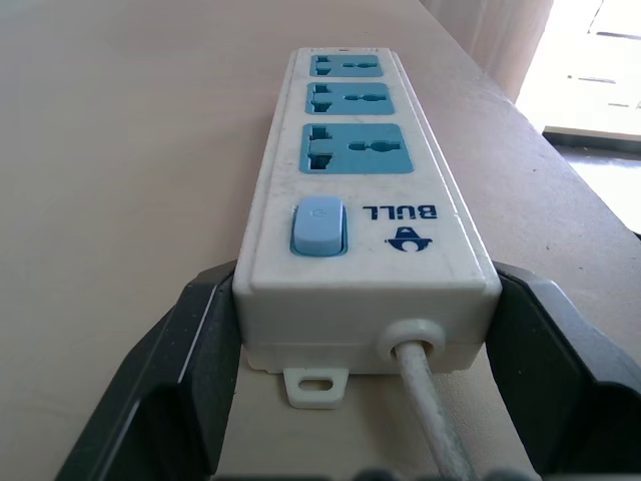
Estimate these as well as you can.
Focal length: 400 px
Is the spot at pixel column 376, row 99 or is the spot at pixel column 464, row 313 the farther one from the camera?
the spot at pixel column 376, row 99
Is the spot at pixel column 348, row 195 or is the spot at pixel column 439, row 270 the farther one from the camera?
the spot at pixel column 348, row 195
Is the spot at pixel column 606, row 300 or is the spot at pixel column 385, row 404 the farther one from the camera?
the spot at pixel column 606, row 300
